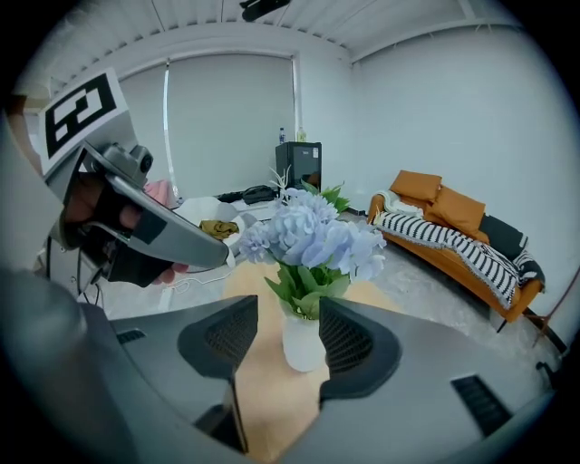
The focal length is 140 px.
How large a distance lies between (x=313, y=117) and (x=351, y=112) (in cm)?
73.2

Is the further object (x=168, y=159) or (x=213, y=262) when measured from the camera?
(x=168, y=159)

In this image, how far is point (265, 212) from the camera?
1922 mm

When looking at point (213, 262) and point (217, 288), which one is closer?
point (213, 262)

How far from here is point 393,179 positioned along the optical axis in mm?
1563

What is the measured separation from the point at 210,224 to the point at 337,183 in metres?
1.934

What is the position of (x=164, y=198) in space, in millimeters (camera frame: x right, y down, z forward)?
(-1477, -356, 1280)

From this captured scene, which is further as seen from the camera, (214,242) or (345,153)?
(345,153)

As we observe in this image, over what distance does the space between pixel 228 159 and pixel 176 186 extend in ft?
2.652

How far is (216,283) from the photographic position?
1036mm

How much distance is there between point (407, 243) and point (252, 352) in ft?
4.644

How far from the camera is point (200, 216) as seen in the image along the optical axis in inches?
56.36

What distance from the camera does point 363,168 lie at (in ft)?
6.457

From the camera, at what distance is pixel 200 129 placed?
1.348m

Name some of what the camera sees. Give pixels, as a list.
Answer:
- orange sofa (453, 227)
- small white vase (304, 341)
- flowers (312, 238)

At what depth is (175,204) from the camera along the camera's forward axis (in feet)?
5.055

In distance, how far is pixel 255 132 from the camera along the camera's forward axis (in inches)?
63.56

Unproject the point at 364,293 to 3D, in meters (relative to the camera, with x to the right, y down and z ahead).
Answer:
(0.254, 0.216, 0.401)
